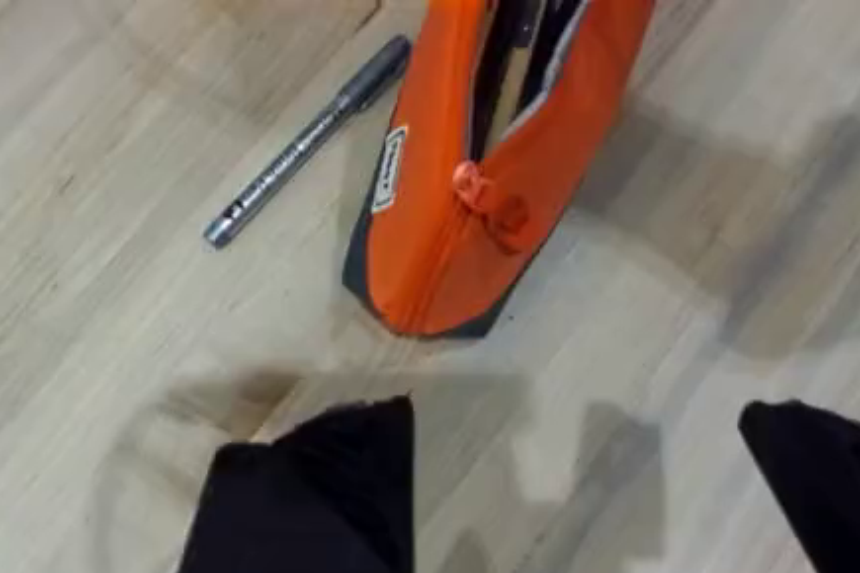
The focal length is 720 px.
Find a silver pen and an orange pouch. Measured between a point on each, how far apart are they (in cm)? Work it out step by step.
Silver pen: at (362, 89), depth ~ 35.8 cm
Orange pouch: at (463, 214), depth ~ 27.1 cm
Gap across the image ~ 9.1 cm
Depth gap = 35.8 - 27.1 = 8.7 cm
Distance = sqrt(gap across the image**2 + depth gap**2) = sqrt(9.1**2 + 8.7**2) = 12.6 cm
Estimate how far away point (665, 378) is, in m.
0.364
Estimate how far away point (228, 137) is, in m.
0.357
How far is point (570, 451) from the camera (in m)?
0.355
